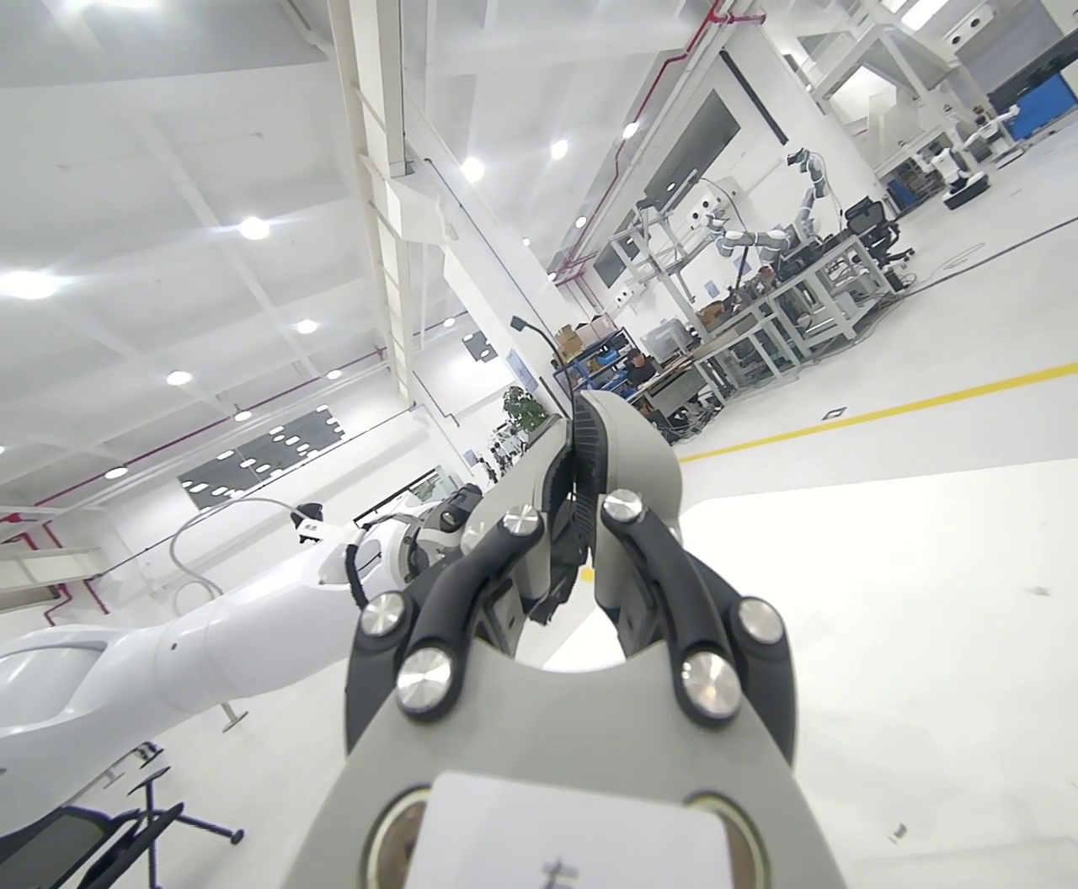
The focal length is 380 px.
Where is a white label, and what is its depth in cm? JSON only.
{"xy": [573, 842], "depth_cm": 4.3}
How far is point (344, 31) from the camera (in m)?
2.328
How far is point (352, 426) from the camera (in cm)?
585.3
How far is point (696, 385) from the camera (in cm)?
416.7
